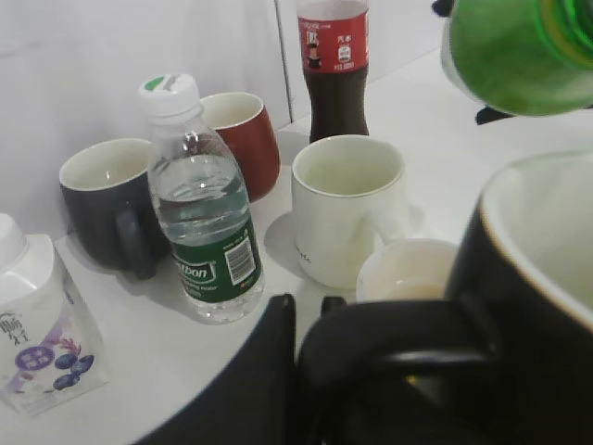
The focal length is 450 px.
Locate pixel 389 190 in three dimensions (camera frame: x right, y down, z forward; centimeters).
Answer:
(6.2, -1.1, 30.5)

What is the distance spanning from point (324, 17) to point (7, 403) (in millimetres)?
351

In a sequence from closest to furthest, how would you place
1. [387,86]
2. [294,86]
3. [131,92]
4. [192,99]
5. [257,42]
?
[192,99] → [131,92] → [257,42] → [294,86] → [387,86]

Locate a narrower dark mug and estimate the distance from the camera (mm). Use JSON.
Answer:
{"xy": [107, 198], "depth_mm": 335}

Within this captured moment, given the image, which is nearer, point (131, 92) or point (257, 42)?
point (131, 92)

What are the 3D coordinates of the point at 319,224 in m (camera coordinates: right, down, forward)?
(0.016, 0.012, 0.318)

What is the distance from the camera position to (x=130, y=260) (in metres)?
0.331

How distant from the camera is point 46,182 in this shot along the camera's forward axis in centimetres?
41.0

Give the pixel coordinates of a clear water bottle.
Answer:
[199,213]

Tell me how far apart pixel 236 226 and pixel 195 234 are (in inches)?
1.03

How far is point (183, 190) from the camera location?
265 millimetres

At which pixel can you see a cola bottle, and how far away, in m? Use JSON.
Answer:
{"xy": [334, 65], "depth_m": 0.394}

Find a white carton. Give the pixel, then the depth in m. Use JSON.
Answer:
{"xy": [37, 324], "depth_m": 0.253}

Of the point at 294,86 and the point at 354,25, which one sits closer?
the point at 354,25

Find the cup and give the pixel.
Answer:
[547, 307]

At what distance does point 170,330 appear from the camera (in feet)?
1.074

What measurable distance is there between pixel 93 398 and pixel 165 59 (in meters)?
0.299

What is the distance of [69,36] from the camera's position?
1.231 ft

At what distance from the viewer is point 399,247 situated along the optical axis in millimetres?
270

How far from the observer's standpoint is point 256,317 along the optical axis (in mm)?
328

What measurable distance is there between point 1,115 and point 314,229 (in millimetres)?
266

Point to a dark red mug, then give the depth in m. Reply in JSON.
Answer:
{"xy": [243, 139], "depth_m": 0.407}

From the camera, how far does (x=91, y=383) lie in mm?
292
